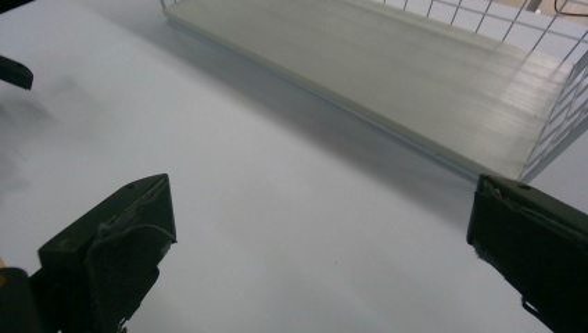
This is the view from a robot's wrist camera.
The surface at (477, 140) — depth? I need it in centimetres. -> 21.5 centimetres.
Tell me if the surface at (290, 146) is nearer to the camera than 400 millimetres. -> Yes.
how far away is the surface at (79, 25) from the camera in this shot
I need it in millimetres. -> 362 millimetres.
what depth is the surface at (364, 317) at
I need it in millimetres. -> 169 millimetres.
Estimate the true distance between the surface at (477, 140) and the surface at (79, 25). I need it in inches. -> 17.5 inches.
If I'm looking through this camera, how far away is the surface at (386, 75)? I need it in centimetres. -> 26.0 centimetres.
